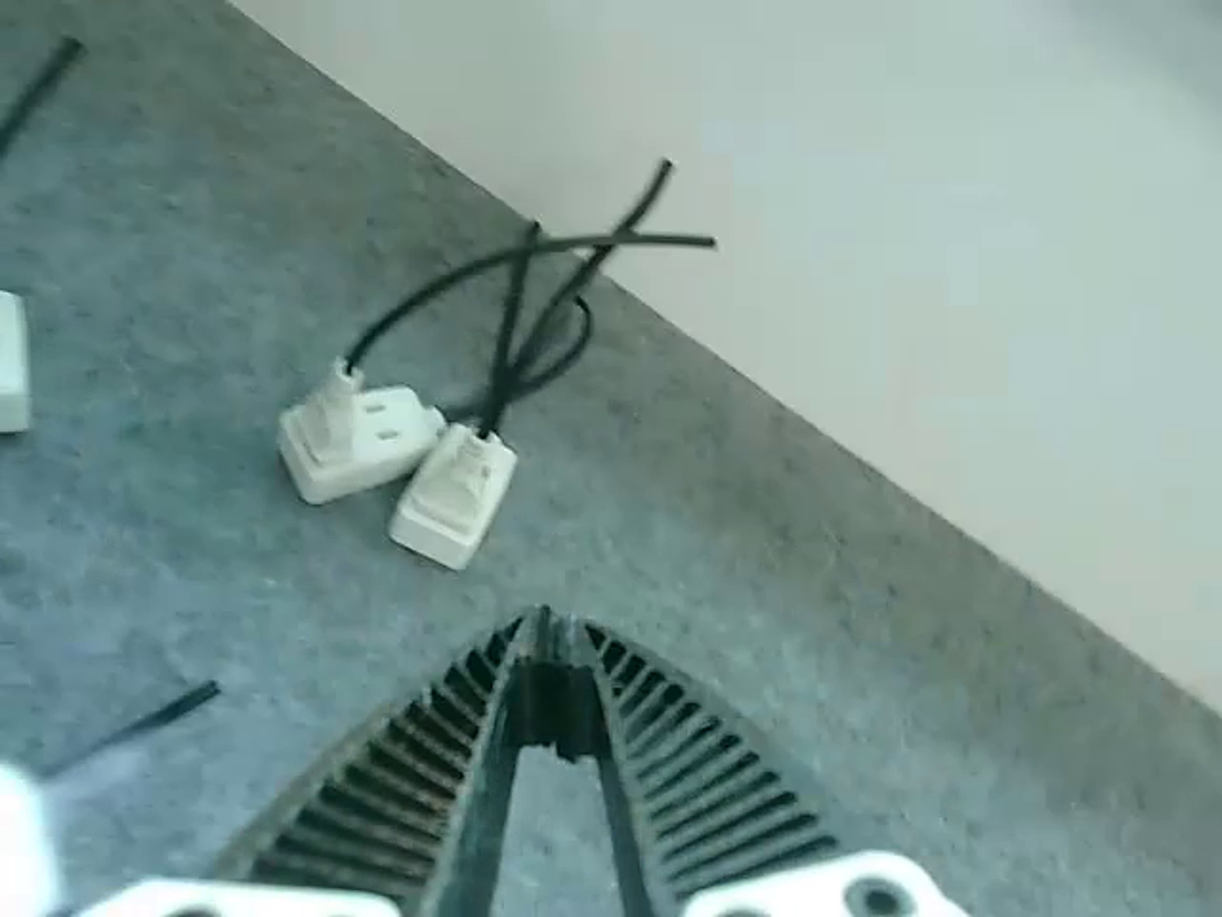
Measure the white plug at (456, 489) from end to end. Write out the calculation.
Actual size ≈ 4.6 cm
Edge pixels: (424, 555), (481, 441)
Apparent size = sqrt((481 - 424)^2 + (555 - 441)^2) = 127 px
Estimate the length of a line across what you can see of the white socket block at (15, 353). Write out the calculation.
Actual size ≈ 4.4 cm
Edge pixels: (15, 297), (15, 430)
Apparent size = 430 - 297 = 133 px
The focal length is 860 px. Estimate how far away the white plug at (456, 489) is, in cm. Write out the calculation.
Depth = focal length * actual size / apparent size = 860 * 4.6 / 127 = 31.1 cm
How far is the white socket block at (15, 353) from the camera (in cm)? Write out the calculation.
Depth = focal length * actual size / apparent size = 860 * 4.4 / 133 = 28.5 cm
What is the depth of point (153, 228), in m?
0.343
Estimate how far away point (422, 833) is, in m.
0.085
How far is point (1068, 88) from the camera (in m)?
0.288
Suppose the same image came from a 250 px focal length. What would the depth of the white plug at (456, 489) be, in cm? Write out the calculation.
Depth = focal length * actual size / apparent size = 250 * 4.6 / 127 = 9.1 cm
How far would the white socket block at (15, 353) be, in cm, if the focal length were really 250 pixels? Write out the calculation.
Depth = focal length * actual size / apparent size = 250 * 4.4 / 133 = 8.3 cm
